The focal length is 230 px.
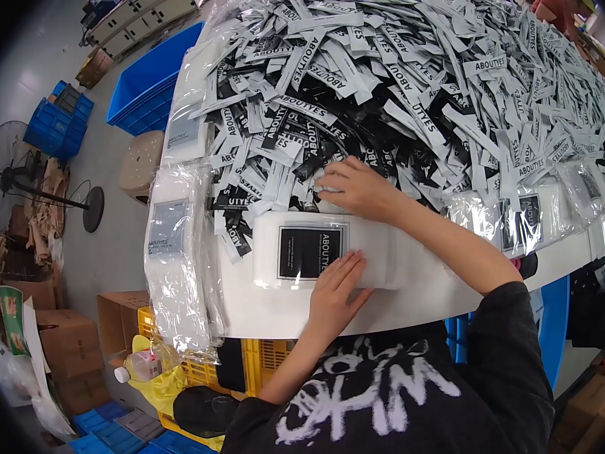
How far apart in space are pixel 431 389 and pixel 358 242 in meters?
0.242

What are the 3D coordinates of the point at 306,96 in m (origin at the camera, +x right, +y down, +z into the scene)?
(0.003, -0.207, 0.329)

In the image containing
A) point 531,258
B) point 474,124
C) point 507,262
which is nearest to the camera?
point 507,262

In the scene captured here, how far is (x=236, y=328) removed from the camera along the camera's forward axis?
1.296ft

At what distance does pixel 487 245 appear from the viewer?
0.788 ft

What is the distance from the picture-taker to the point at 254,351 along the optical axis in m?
0.456

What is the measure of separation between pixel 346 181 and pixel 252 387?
49.8 centimetres

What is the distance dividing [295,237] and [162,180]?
10.81 inches

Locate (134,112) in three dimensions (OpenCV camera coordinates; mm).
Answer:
(-846, -557, 823)

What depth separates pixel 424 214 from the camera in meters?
0.278

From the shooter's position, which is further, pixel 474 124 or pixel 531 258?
pixel 531 258

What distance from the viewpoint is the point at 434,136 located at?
273mm

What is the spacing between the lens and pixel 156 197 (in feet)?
1.213

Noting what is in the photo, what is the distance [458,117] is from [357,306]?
1.093 ft

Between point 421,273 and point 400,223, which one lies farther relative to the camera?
point 421,273

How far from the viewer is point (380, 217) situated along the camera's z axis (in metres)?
0.302

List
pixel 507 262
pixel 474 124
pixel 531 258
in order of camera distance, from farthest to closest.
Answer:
pixel 531 258 > pixel 474 124 > pixel 507 262

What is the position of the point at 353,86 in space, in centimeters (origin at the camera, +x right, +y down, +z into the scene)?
(6.7, -19.6, 27.7)

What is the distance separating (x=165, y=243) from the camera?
1.140 feet

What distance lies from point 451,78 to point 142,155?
3.718 ft

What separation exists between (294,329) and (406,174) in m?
0.333

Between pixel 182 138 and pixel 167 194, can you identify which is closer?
pixel 167 194

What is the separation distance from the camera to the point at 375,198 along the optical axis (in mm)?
299
